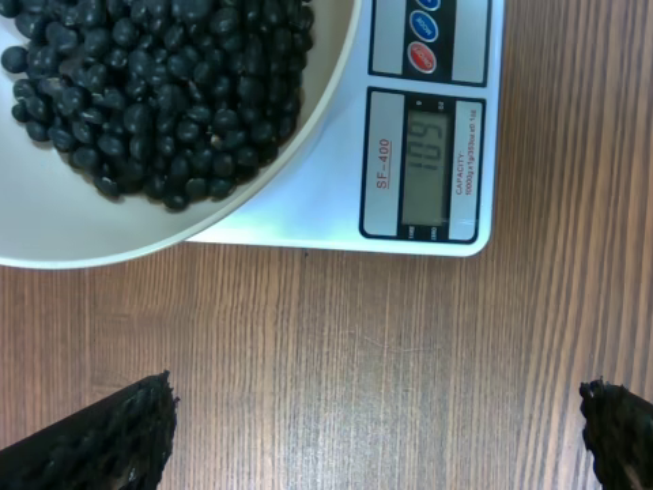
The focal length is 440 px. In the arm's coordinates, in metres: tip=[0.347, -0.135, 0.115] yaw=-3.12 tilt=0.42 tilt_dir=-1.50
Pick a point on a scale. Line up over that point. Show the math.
Scale: at (387, 192)
Spot straight below the gripper: (393, 305)
Gap right in the picture: about -0.004 m
Gap up in the picture: about 0.054 m
Picture right, in the arm's axes = (cos(yaw), sin(yaw)) = (cos(-3.12), sin(-3.12)) = (-1.000, -0.022)
Picture up, in the arm's axes = (-sin(yaw), cos(yaw)) = (0.022, -1.000)
Move = gap right * picture right + gap up * picture up = -0.004 * (-1.000, -0.022) + 0.054 * (0.022, -1.000) = (0.005, -0.054) m
Target = tip + move = (0.347, -0.135) + (0.005, -0.054) = (0.352, -0.189) m
Length of the move = sqrt(0.005^2 + (-0.054)^2) = 0.054 m
Lined up already (within 0.02 m)? 0.054 >= 0.02, so no
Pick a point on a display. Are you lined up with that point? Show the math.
Display: at (423, 204)
Spot straight below the gripper: (393, 305)
Gap right in the picture: about 0.013 m
Gap up in the picture: about 0.049 m
Picture right, in the arm's axes = (cos(yaw), sin(yaw)) = (cos(-3.12), sin(-3.12)) = (-1.000, -0.022)
Picture up, in the arm's axes = (-sin(yaw), cos(yaw)) = (0.022, -1.000)
Move = gap right * picture right + gap up * picture up = 0.013 * (-1.000, -0.022) + 0.049 * (0.022, -1.000) = (-0.012, -0.049) m
Target = tip + move = (0.347, -0.135) + (-0.012, -0.049) = (0.335, -0.184) m
Length of the move = sqrt((-0.012)^2 + (-0.049)^2) = 0.050 m
Lined up (within 0.02 m)? 0.050 >= 0.02, so no
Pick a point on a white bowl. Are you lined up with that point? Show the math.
White bowl: at (37, 222)
Spot straight below the gripper: (393, 305)
Gap right in the picture: about -0.117 m
Gap up in the picture: about 0.039 m
Picture right, in the arm's axes = (cos(yaw), sin(yaw)) = (cos(-3.12), sin(-3.12)) = (-1.000, -0.022)
Picture up, in the arm's axes = (-sin(yaw), cos(yaw)) = (0.022, -1.000)
Move = gap right * picture right + gap up * picture up = -0.117 * (-1.000, -0.022) + 0.039 * (0.022, -1.000) = (0.118, -0.036) m
Target = tip + move = (0.347, -0.135) + (0.118, -0.036) = (0.465, -0.171) m
Length of the move = sqrt(0.118^2 + (-0.036)^2) = 0.123 m
Lined up (within 0.02 m)? 0.123 >= 0.02, so no
